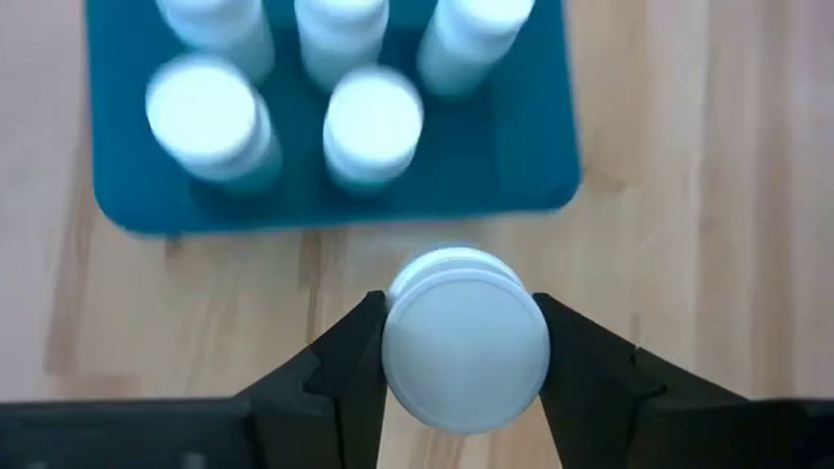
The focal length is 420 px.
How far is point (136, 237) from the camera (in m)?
0.21
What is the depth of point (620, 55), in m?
0.27
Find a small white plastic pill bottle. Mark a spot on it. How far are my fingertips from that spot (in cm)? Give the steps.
Where the fingertips would meet: at (459, 312), depth ≈ 11.0 cm
Small white plastic pill bottle: at (372, 130), depth ≈ 16.2 cm
Ahead = object depth - fingertip depth = 16.2 - 11.0 = 5.2 cm
Right of the fingertips ≈ -2.9 cm
Down from the fingertips ≈ -6.0 cm
Total distance = √(ahead² + right² + down²) = √(5.2² + (-2.9)² + (-6.0)²) = 8.5 cm
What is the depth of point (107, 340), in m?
0.20
